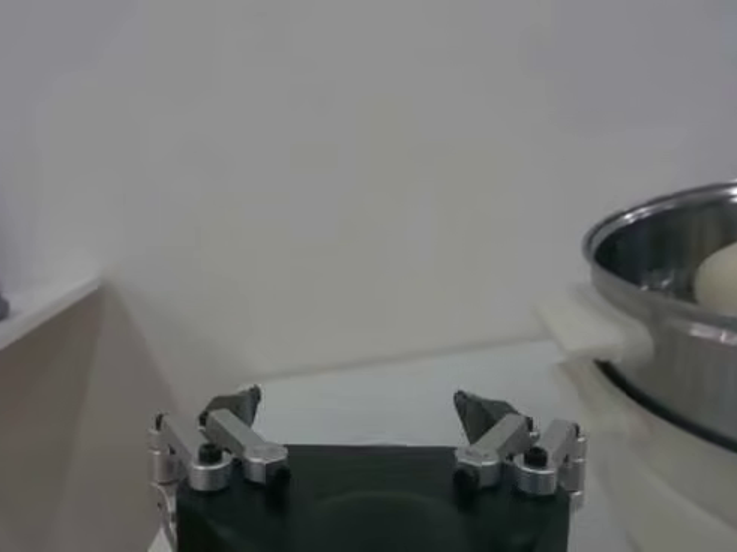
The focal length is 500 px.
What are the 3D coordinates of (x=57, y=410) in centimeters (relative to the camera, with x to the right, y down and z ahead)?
(-51.3, 22.1, 77.8)

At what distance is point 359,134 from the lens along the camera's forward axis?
625mm

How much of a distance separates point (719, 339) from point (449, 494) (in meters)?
0.168

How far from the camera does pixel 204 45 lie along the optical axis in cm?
61.2

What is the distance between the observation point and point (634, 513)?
0.338 meters

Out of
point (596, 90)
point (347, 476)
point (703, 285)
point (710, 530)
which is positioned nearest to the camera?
point (347, 476)

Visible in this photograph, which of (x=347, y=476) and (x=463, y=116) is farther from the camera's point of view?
(x=463, y=116)

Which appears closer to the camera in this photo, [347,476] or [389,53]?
[347,476]

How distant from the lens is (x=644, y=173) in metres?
0.612

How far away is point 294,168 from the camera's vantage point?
642 millimetres

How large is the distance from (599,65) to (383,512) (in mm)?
603

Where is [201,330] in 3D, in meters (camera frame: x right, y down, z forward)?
(-0.246, 0.080, 0.713)

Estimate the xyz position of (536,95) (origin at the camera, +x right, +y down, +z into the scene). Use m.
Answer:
(0.197, -0.213, 0.598)

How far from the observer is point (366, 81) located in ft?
1.996

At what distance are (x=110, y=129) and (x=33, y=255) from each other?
233 millimetres

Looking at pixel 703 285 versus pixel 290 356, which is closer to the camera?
pixel 703 285

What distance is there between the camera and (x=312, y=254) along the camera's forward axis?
0.669m

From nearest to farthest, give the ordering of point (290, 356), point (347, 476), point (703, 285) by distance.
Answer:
1. point (347, 476)
2. point (703, 285)
3. point (290, 356)

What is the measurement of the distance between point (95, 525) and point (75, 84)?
73.2 cm

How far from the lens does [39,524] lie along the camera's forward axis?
33.47 inches

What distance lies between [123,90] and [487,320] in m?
0.569

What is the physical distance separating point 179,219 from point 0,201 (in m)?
0.278

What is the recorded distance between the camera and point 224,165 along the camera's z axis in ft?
2.128
